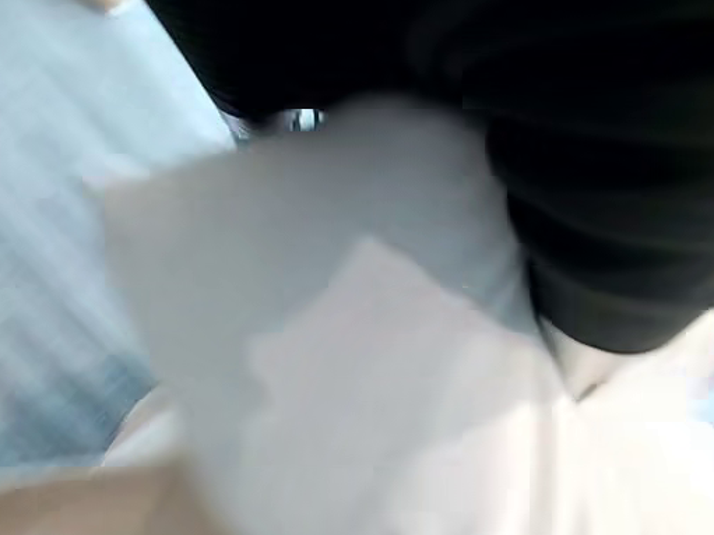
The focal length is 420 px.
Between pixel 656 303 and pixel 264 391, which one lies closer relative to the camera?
pixel 656 303

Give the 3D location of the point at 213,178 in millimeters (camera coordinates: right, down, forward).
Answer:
(-37, -23, 112)

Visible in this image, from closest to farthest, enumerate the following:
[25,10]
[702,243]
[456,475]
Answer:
[702,243] → [456,475] → [25,10]

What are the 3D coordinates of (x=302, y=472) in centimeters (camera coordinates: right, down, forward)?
(-1.4, 5.5, 11.3)

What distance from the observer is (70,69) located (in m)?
0.954

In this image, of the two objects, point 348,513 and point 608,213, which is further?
point 348,513

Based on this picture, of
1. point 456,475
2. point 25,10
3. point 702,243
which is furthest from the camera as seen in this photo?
point 25,10

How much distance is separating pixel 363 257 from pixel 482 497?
0.064 m

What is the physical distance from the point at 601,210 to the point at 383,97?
0.063 m

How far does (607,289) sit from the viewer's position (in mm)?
78

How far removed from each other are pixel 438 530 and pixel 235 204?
0.315 ft

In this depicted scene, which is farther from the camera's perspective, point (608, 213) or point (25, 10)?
point (25, 10)

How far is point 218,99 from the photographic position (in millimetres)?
129

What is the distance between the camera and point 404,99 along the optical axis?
10.8 centimetres

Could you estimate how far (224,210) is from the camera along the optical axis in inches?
4.34

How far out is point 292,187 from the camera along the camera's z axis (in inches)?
4.20

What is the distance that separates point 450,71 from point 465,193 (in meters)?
0.031

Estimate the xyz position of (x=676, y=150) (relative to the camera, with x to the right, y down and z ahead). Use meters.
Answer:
(0.043, -0.016, 0.055)

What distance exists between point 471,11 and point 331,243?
58mm

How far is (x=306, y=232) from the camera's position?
4.11 inches

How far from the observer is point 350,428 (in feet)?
0.366

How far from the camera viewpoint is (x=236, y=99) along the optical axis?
123 millimetres

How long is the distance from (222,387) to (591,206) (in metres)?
0.102
